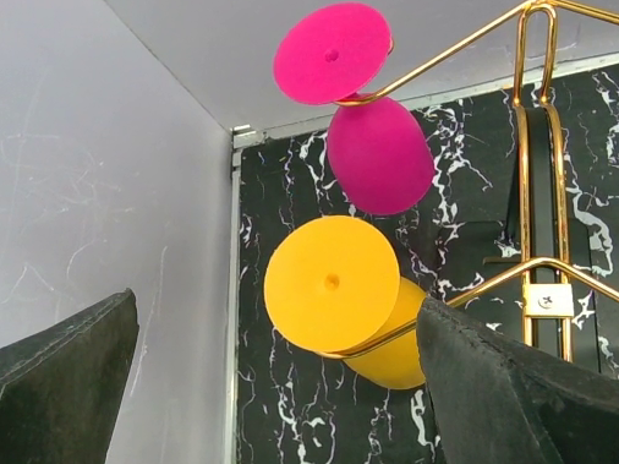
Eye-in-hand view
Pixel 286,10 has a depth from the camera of 19.9 in.
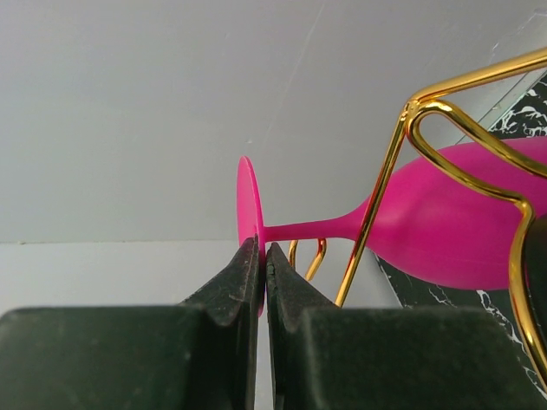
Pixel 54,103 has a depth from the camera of 11.2 in.
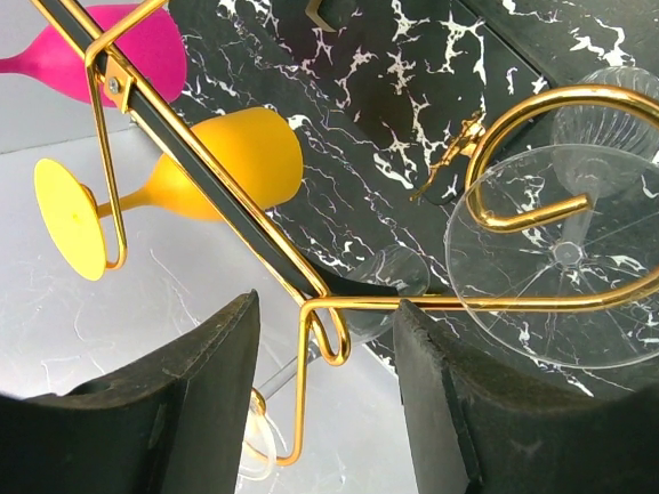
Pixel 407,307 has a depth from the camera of 5.1 in.
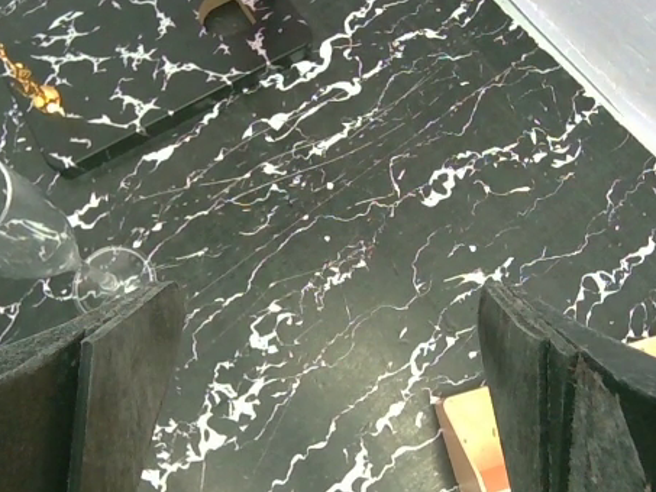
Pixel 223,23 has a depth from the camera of 21.2 in.
